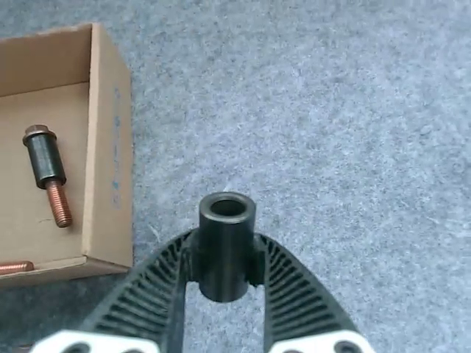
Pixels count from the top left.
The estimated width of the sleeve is 2.1 centimetres.
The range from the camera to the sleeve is 10.6 centimetres.
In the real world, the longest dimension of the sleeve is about 3.9 centimetres.
